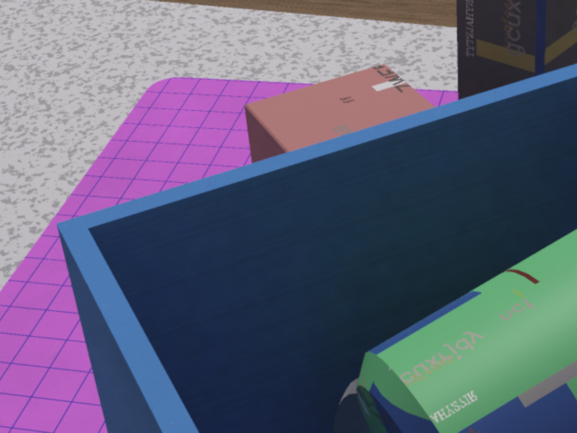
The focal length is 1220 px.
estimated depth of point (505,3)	20 inches
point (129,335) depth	13 inches
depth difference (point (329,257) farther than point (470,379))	5 inches
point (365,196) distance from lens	16 inches
